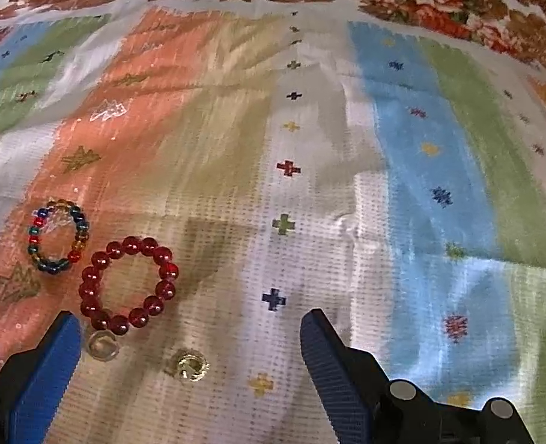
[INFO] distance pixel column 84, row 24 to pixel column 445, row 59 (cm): 56.7
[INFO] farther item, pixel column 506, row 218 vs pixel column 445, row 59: pixel column 445, row 59
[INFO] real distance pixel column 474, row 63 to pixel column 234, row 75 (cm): 39.0
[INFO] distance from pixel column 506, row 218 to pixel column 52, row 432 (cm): 40.4
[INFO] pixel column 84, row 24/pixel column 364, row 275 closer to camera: pixel column 364, row 275
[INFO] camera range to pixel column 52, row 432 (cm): 17.0
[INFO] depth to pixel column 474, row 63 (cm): 48.7
